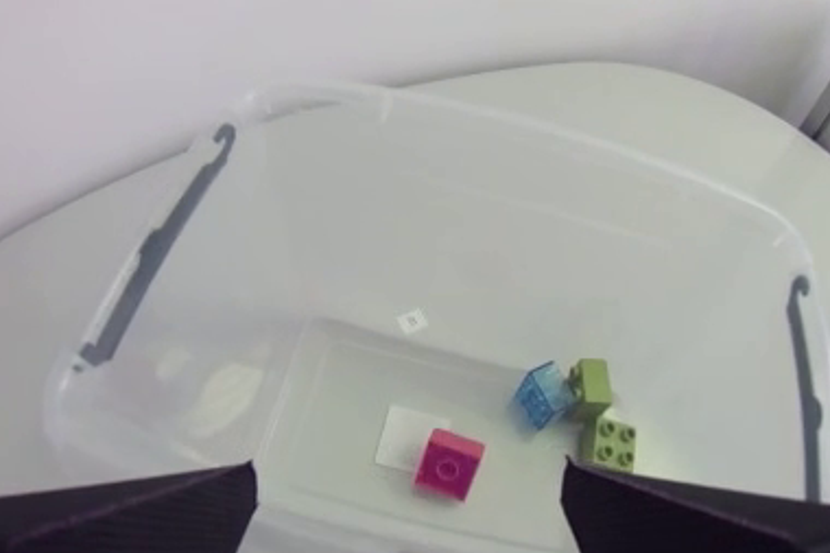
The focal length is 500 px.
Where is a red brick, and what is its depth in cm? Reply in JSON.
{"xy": [446, 460], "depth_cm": 27.8}
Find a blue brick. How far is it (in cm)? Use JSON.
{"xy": [544, 396], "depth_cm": 29.4}
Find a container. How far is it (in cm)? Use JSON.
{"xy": [451, 125], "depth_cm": 20.0}
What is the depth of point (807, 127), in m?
0.593
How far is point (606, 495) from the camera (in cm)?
8.6
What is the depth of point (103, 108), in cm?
35.2
